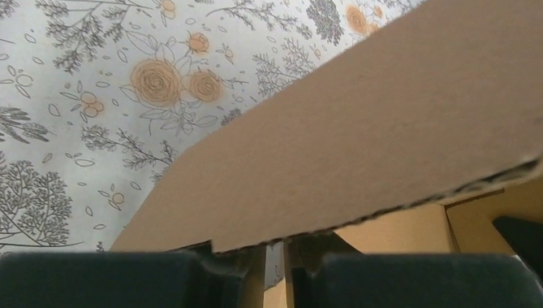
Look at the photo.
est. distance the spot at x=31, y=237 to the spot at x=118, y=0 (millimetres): 179
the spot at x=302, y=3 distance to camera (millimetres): 390
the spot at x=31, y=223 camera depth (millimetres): 211
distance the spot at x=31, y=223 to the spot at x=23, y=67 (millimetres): 98
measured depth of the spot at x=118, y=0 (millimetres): 267
